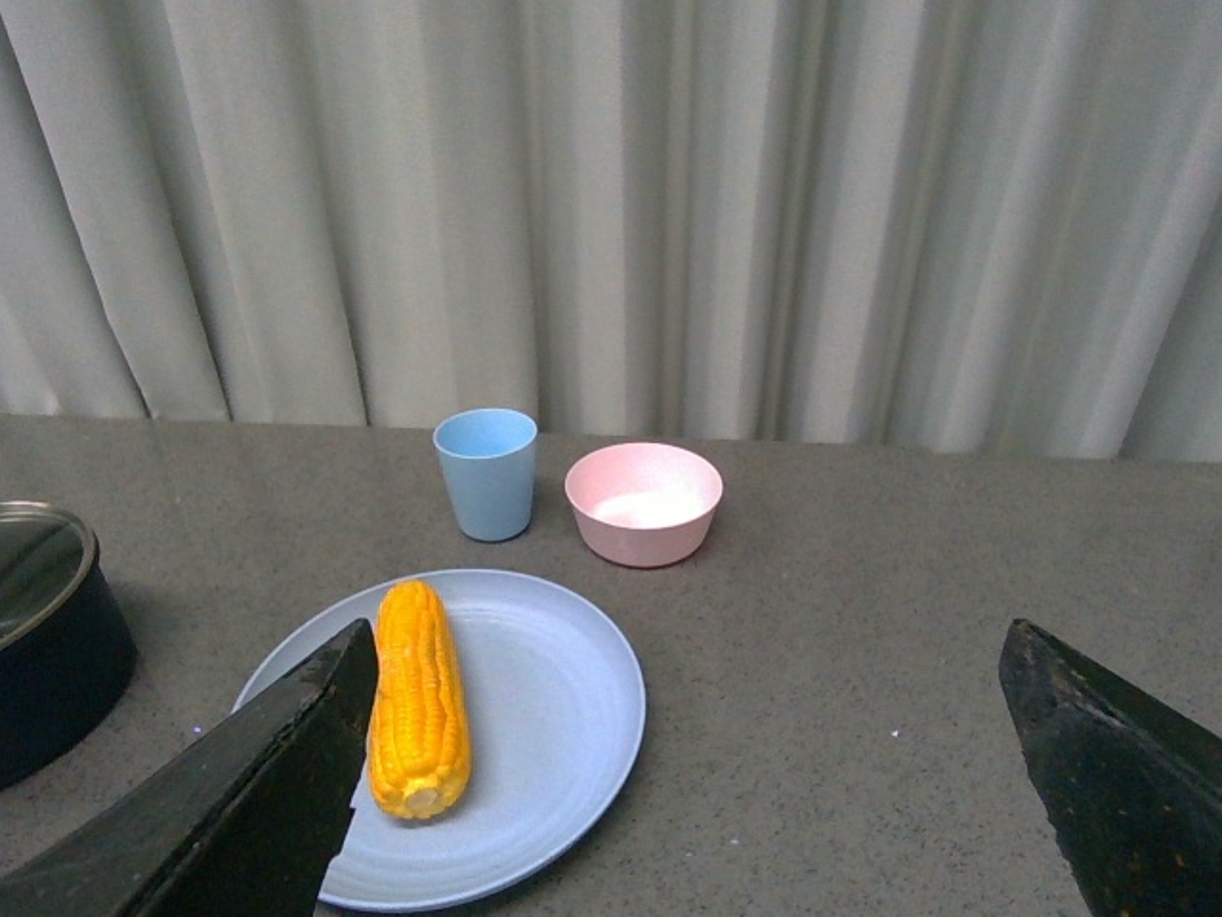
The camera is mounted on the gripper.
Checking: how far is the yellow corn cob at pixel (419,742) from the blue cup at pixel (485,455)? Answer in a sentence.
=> The vector from the yellow corn cob at pixel (419,742) to the blue cup at pixel (485,455) has a length of 0.287 metres.
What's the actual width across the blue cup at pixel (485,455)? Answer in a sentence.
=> The span of the blue cup at pixel (485,455) from edge to edge is 0.067 metres.
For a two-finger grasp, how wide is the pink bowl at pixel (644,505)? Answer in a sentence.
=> The breadth of the pink bowl at pixel (644,505) is about 0.112 metres.
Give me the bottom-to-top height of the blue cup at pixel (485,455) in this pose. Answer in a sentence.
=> As it sits, the blue cup at pixel (485,455) is 0.082 metres tall.
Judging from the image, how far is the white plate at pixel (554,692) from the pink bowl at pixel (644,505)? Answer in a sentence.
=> Taking depth into account, the white plate at pixel (554,692) and the pink bowl at pixel (644,505) are 0.218 metres apart.
